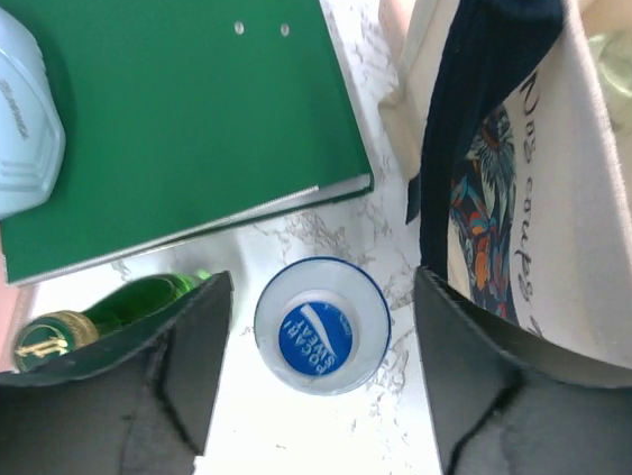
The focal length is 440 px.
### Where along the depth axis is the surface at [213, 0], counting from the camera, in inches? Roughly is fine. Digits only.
13

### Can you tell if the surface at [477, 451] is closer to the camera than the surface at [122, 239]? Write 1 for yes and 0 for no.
1

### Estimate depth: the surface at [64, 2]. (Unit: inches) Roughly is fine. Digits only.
14

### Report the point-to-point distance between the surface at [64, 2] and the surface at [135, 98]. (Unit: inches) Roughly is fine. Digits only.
4

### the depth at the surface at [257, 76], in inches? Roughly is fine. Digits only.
12

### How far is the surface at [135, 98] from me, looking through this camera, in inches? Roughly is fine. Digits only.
13

